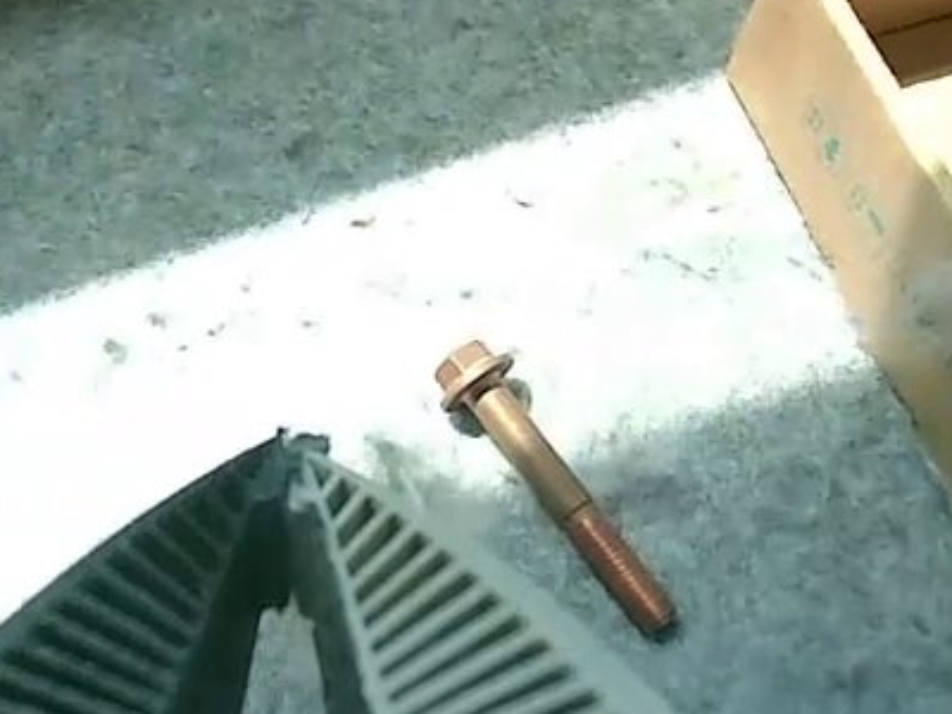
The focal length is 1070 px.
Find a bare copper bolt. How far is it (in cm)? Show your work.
Position in the image: (472, 377)
Opposite edges: (453, 355), (673, 603)
Span in the image = √((673 − 453)² + (603 − 355)²) = 332 px
True span ≈ 7.1 cm
Depth = focal length × true span ÷ span in the image = 1070 × 7.1 ÷ 332 = 22.9 cm
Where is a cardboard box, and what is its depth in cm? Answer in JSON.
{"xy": [910, 46], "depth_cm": 30.2}
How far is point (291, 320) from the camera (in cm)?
27.4
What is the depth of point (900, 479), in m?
0.244
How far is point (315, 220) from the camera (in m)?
0.288
